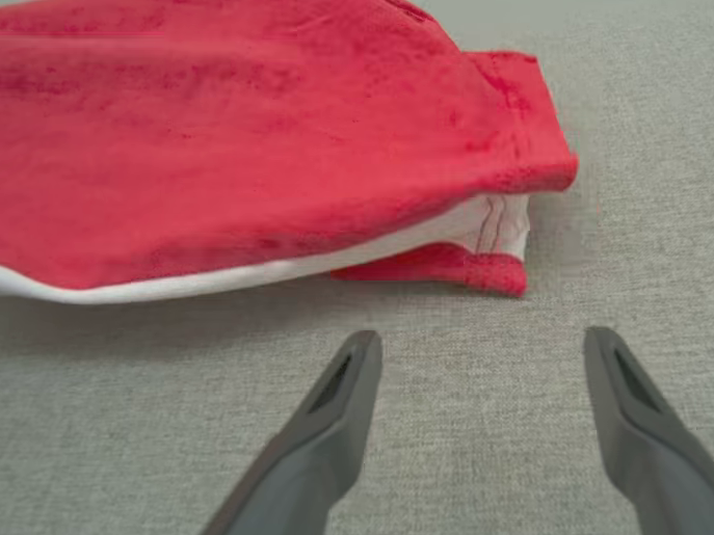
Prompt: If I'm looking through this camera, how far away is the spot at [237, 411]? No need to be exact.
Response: ~0.16 m

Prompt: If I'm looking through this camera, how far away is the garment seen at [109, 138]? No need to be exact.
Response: ~0.20 m

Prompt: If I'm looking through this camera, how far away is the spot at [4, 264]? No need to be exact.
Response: ~0.17 m

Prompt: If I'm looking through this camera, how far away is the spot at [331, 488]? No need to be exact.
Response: ~0.08 m

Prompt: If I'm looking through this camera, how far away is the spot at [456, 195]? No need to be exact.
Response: ~0.15 m

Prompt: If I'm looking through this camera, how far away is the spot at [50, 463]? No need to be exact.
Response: ~0.17 m

